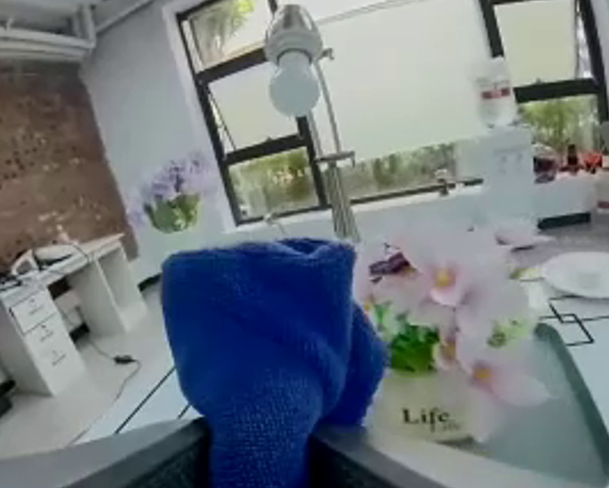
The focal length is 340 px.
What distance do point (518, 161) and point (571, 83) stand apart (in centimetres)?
116.5

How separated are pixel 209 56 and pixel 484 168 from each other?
260.1 cm

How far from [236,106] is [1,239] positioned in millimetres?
2359

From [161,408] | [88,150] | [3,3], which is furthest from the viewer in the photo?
[88,150]

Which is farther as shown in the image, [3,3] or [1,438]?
[3,3]

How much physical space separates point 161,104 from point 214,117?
0.521 meters

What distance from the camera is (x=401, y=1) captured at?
8.283 ft

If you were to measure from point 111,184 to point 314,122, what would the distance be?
7.290 ft

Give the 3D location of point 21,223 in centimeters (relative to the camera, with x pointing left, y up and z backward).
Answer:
(226.8, 18.4, -225.8)

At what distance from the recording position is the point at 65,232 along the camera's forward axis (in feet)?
8.828

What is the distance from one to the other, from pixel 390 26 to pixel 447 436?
10.319 ft

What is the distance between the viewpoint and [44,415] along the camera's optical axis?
63.10 inches

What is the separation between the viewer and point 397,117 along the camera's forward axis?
9.449ft

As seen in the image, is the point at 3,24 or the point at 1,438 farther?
the point at 3,24

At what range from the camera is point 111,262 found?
2772mm

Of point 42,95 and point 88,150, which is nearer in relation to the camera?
point 42,95

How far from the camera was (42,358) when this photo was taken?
177.9 centimetres

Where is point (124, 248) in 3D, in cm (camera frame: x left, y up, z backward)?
(188.9, -4.1, -334.1)

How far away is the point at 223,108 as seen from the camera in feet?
10.426

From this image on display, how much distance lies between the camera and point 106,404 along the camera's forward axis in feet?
5.526

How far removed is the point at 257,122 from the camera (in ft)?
10.347

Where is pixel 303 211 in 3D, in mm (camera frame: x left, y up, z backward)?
(9, 311, -3325)

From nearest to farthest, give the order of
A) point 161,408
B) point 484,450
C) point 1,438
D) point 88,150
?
point 484,450 < point 161,408 < point 1,438 < point 88,150
